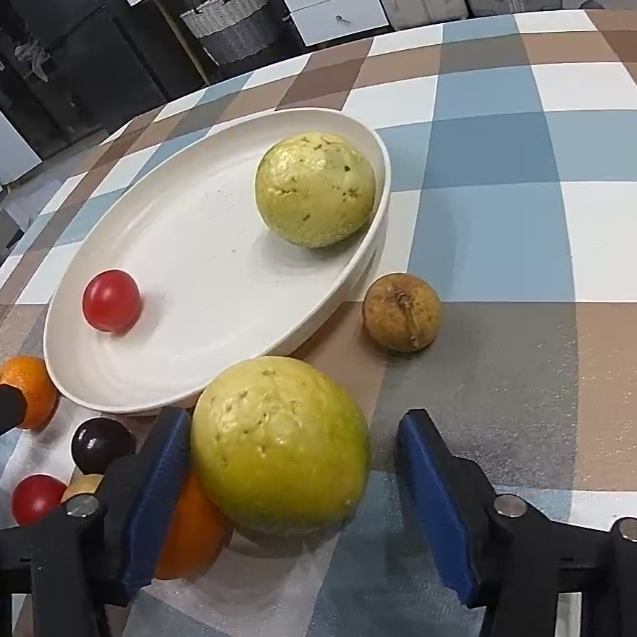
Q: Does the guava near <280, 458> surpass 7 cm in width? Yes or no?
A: no
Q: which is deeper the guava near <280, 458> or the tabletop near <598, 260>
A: the tabletop
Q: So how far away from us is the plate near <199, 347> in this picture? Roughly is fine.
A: around 17 cm
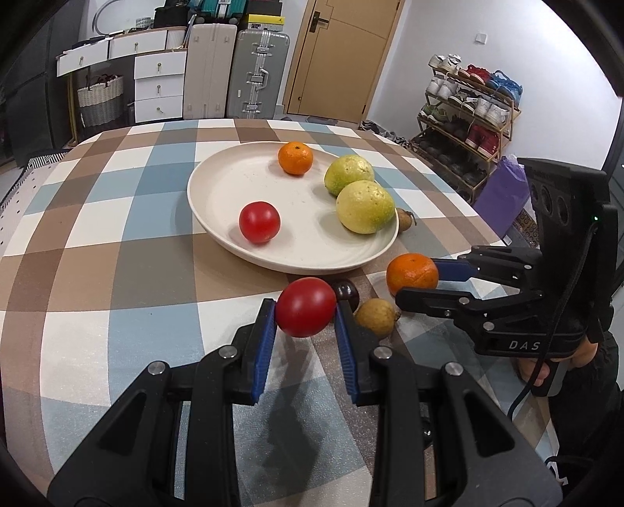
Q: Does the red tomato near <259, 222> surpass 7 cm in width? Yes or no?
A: no
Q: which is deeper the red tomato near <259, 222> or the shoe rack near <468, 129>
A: the shoe rack
